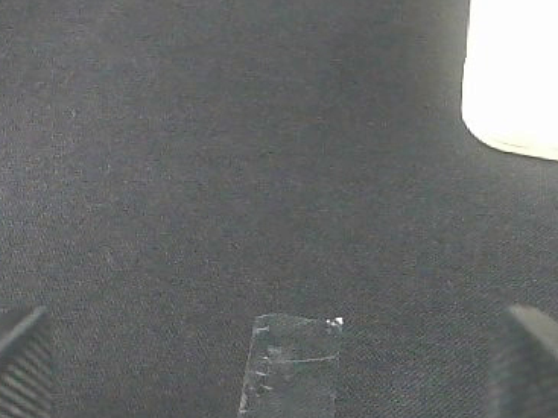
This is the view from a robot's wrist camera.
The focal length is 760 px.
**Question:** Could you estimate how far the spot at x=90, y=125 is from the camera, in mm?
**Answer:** 482mm

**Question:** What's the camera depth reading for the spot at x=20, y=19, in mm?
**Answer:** 549mm

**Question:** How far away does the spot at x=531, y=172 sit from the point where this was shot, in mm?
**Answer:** 445mm

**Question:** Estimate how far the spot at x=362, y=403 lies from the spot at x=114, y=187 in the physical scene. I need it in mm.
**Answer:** 192mm

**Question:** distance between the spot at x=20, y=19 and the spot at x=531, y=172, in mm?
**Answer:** 370mm

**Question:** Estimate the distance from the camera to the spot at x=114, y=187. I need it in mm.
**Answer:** 451mm

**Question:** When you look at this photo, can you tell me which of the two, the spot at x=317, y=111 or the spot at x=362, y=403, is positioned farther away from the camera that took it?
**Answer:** the spot at x=317, y=111

